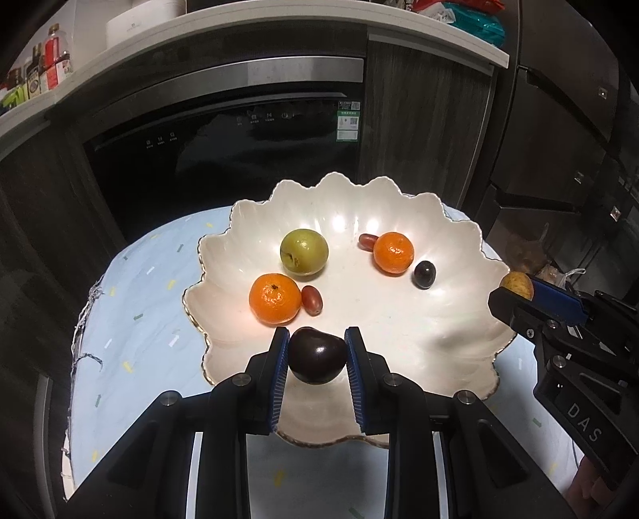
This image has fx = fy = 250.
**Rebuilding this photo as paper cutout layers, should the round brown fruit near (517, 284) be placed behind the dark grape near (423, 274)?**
No

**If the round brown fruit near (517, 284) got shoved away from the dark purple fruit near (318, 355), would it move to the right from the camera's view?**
Yes

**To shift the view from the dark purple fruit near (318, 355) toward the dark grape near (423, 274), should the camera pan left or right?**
Right

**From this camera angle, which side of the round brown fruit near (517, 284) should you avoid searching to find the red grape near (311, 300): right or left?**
Right

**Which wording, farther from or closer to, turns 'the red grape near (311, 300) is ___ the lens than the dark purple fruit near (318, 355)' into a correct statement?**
Farther from

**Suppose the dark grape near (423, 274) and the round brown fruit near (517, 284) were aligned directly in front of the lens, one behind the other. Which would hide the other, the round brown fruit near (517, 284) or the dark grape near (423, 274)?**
The round brown fruit

